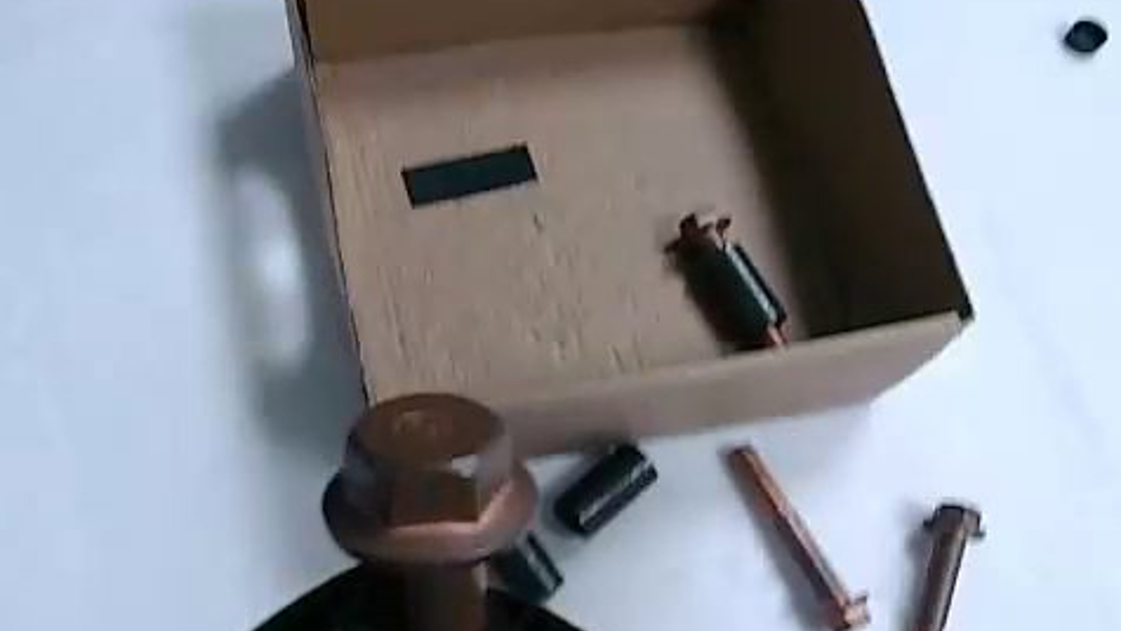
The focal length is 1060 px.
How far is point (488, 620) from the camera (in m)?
0.13
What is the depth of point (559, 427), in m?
0.34
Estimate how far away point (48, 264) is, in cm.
37.9
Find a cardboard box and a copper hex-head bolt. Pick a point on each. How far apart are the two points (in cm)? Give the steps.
Cardboard box: pixel (674, 48), depth ≈ 43.1 cm
Copper hex-head bolt: pixel (429, 495), depth ≈ 11.2 cm
Offset across the image ≈ 18.7 cm
Depth offset = 43.1 - 11.2 = 31.9 cm
Total distance = √(offset across the image² + depth offset²) = √(18.7² + 31.9²) = 37.0 cm
